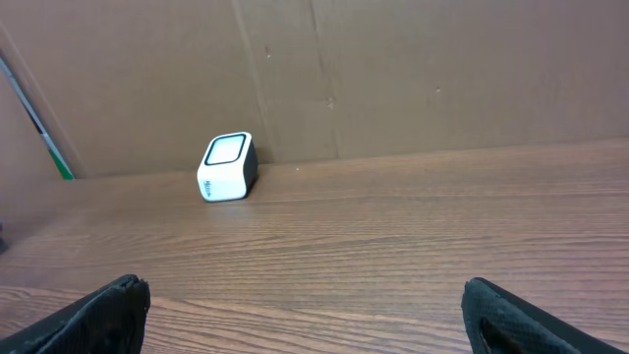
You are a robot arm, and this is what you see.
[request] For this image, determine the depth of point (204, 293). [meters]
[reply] About 0.373 m from the camera.
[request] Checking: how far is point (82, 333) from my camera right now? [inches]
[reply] Looks like 2.7 in.
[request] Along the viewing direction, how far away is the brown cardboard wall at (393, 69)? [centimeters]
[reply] The camera is 54.9 cm from the brown cardboard wall at (393, 69).
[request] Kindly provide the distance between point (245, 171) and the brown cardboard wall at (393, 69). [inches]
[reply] roughly 12.4 in
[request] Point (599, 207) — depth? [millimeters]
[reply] Estimated at 370 mm.
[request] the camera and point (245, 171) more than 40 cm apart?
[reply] Yes.
